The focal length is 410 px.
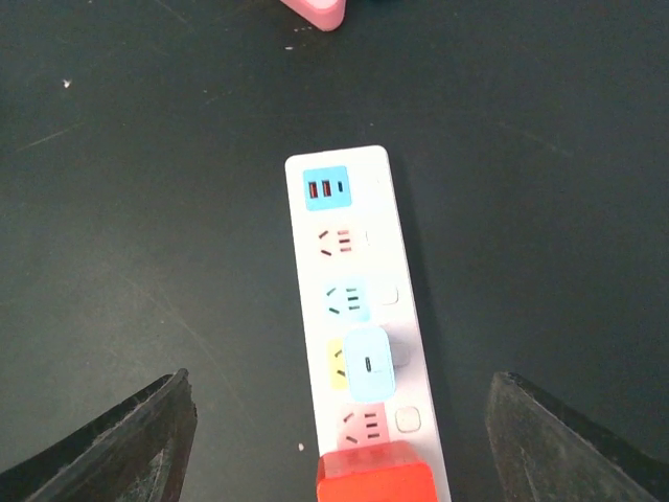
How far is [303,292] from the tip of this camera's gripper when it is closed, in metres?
0.191

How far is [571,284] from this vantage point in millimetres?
314

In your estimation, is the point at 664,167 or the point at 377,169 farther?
the point at 664,167

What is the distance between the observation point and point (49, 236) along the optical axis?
32.7 centimetres

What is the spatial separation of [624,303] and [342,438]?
23.7cm

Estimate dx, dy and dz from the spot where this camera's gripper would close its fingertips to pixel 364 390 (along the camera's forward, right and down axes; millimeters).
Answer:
(134, 16, 44)

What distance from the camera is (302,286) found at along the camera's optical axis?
286mm

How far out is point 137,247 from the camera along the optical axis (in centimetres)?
32.4

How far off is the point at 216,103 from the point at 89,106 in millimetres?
113

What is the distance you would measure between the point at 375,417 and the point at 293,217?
14.8cm

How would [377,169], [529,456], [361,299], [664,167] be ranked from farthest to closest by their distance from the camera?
1. [664,167]
2. [377,169]
3. [361,299]
4. [529,456]

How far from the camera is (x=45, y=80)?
36.2cm

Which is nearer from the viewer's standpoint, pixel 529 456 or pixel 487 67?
pixel 529 456

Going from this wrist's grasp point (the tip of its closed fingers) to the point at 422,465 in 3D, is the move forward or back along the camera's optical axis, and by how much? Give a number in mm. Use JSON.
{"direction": "forward", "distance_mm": 111}

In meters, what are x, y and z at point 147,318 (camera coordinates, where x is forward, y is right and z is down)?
(0.310, -0.139, 0.050)

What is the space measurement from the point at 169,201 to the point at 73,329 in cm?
12.2

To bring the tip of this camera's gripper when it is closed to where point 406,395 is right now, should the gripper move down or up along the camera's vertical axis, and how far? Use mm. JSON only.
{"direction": "down", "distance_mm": 61}

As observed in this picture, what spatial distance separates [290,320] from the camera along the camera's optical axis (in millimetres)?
309

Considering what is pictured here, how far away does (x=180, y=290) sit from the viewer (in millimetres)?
315

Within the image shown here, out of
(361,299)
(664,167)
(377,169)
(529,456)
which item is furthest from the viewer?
(664,167)

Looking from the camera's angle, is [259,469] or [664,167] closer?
[259,469]

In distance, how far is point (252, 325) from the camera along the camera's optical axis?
12.15 inches

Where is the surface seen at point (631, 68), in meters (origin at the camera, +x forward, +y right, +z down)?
(0.360, 0.268, -0.164)

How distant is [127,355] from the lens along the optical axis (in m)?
0.304

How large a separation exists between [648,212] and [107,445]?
39.9cm

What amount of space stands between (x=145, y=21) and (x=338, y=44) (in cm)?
18.1

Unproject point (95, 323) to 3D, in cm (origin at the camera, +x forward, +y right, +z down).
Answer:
(31.0, -17.9, 5.4)
